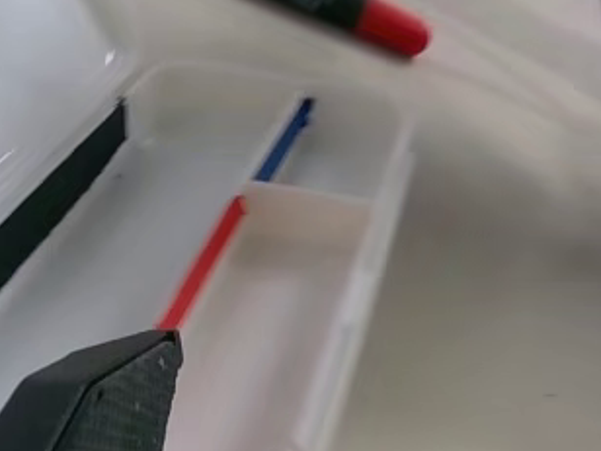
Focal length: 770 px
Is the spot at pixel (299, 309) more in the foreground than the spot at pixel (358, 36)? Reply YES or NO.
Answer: YES.
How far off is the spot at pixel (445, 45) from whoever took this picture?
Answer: About 39 cm.
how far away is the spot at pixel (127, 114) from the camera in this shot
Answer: About 25 cm.
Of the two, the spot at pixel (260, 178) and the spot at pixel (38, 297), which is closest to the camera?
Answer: The spot at pixel (38, 297).
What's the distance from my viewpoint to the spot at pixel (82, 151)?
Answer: About 22 cm.
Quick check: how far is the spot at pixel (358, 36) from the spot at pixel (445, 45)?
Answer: About 5 cm.
